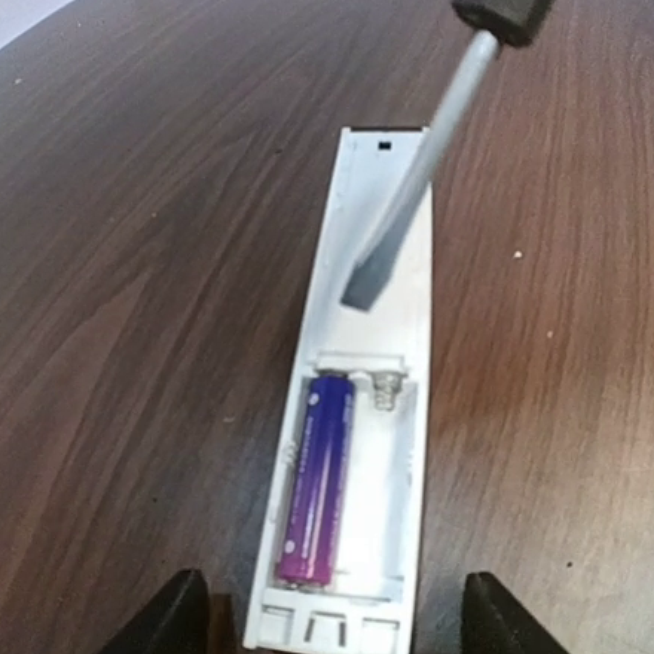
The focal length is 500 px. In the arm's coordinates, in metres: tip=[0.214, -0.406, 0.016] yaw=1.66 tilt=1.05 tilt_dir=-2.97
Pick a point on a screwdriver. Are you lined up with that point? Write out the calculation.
Screwdriver: at (413, 190)
Where the gripper would land, going straight down: (334, 598)
Error right in the image: about 0.019 m
Error up in the image: about 0.049 m
Image right, in the arm's axes = (cos(yaw), sin(yaw)) = (cos(1.66), sin(1.66)) = (-0.089, 0.996)
Image up, in the arm's axes = (-sin(yaw), cos(yaw)) = (-0.996, -0.089)
Move = error right * image right + error up * image up = 0.019 * (-0.089, 0.996) + 0.049 * (-0.996, -0.089) = (-0.050, 0.015) m
Target = tip + move = (0.214, -0.406) + (-0.050, 0.015) = (0.164, -0.391) m
Length of the move = sqrt((-0.050)^2 + 0.015^2) = 0.052 m
Lined up (within 0.02 m)? 0.052 >= 0.02, so no
